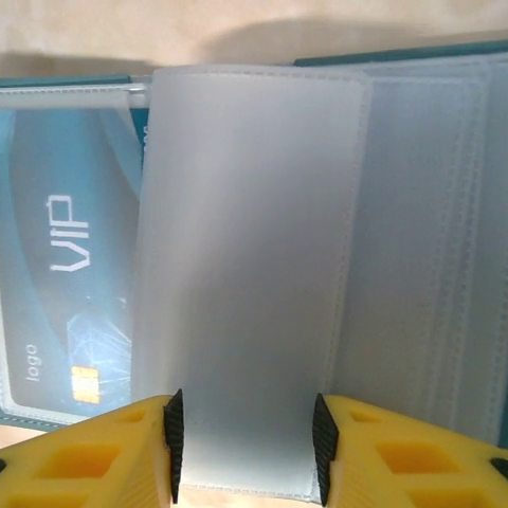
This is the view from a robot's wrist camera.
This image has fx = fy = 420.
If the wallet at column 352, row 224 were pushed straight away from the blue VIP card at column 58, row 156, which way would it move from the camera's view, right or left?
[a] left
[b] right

[b]

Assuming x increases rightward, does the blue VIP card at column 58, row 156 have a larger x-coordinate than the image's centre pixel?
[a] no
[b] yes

[a]

